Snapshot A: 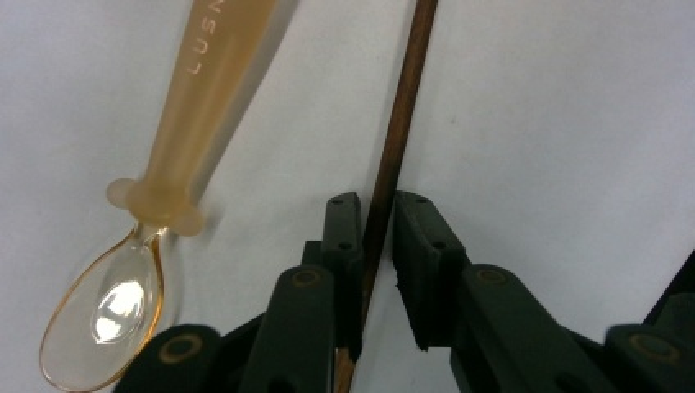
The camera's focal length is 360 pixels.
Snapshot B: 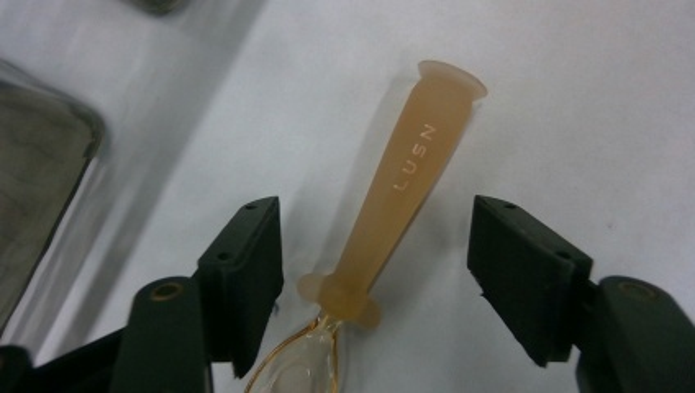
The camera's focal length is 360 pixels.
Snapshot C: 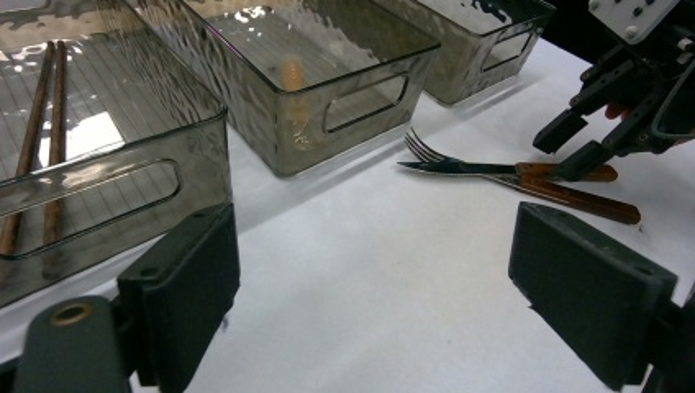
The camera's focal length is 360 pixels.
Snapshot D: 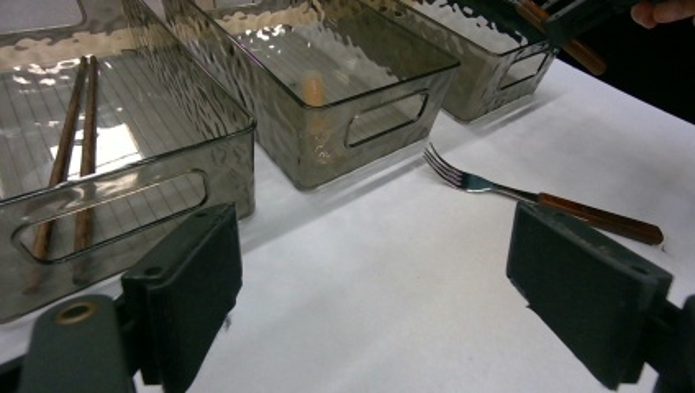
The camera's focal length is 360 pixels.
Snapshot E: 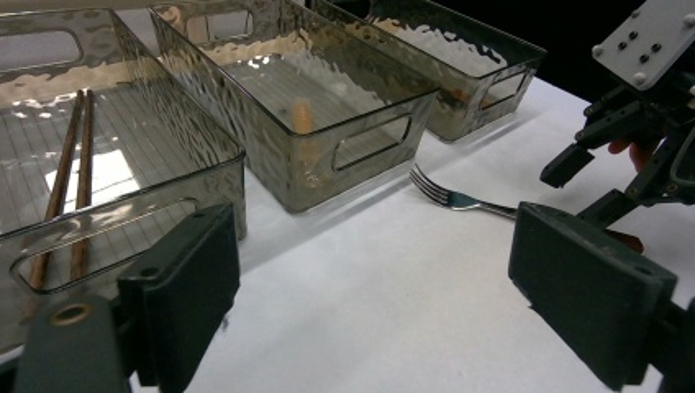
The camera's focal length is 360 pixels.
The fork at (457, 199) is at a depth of 12.4 inches.
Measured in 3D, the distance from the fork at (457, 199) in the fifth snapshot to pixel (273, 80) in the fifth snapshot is 10.2 inches.
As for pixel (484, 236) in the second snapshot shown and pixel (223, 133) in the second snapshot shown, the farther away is pixel (223, 133) in the second snapshot shown.
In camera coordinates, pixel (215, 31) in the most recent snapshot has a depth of 16.2 inches.
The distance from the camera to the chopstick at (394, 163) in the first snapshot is 4.2 inches.
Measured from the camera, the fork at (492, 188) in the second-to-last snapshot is 11.8 inches away.
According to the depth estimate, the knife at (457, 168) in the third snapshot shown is 11.6 inches from the camera.
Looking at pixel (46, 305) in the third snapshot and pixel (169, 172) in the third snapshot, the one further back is pixel (169, 172) in the third snapshot.
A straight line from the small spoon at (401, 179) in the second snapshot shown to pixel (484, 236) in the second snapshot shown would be 1.1 inches long.
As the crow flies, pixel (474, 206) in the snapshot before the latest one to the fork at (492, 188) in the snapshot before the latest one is 1.1 inches.
